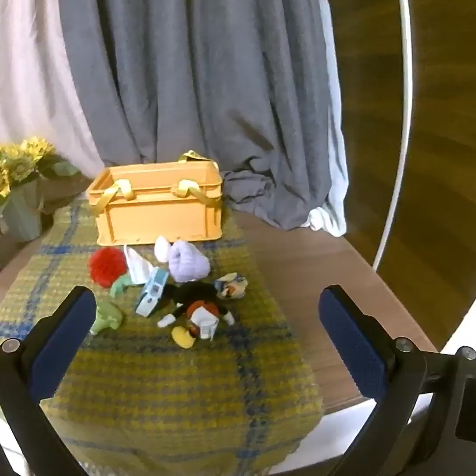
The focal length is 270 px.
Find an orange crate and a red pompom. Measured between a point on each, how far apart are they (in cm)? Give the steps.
Orange crate: at (159, 206), depth ≈ 57.2 cm
Red pompom: at (107, 266), depth ≈ 44.1 cm
Offset in the image plane ≈ 12.7 cm
Depth offset = 57.2 - 44.1 = 13.1 cm
Straight-line distance = √(offset in the image plane² + depth offset²) = √(12.7² + 13.1²) = 18.2 cm
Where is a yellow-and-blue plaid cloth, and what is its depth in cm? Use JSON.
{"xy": [159, 380], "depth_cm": 29.5}
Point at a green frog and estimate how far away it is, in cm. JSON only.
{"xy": [106, 316], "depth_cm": 36.3}
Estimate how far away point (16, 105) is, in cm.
60.2
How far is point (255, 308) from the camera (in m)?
0.416
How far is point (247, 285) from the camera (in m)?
0.472
